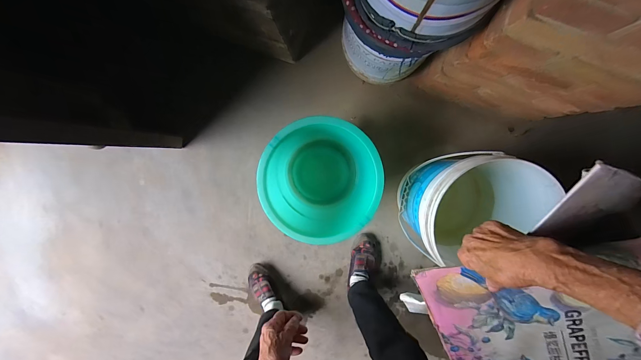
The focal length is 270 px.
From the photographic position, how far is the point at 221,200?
91.2cm

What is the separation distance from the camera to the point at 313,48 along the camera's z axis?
2.748ft

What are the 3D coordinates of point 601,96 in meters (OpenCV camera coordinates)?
(0.578, -0.172, 0.555)

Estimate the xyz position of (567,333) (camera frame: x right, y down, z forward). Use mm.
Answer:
(374, 232, 408)

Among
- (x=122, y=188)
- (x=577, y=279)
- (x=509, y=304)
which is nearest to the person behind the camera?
(x=577, y=279)

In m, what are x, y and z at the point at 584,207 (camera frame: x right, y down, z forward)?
(0.336, 0.035, 0.342)

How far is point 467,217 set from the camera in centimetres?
88.2

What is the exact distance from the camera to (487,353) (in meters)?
0.466

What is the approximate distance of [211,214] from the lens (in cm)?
91.4

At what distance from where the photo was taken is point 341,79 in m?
0.867

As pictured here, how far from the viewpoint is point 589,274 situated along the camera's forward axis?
0.841 feet

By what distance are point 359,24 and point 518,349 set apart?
64.5cm

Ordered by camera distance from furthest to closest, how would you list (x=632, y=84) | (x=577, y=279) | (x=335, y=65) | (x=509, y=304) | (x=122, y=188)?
(x=122, y=188) > (x=335, y=65) > (x=632, y=84) > (x=509, y=304) > (x=577, y=279)

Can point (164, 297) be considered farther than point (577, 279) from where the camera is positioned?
Yes

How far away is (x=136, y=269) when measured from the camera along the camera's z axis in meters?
0.936

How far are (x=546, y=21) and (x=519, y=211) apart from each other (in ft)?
1.463

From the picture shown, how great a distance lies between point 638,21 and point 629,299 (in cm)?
36.9

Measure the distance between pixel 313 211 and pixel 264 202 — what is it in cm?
20.7

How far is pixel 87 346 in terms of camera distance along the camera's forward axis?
3.318 ft

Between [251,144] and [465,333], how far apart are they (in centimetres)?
75.8

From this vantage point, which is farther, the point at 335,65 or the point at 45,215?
the point at 45,215

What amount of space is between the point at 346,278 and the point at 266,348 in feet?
1.809

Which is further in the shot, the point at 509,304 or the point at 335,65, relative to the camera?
the point at 335,65
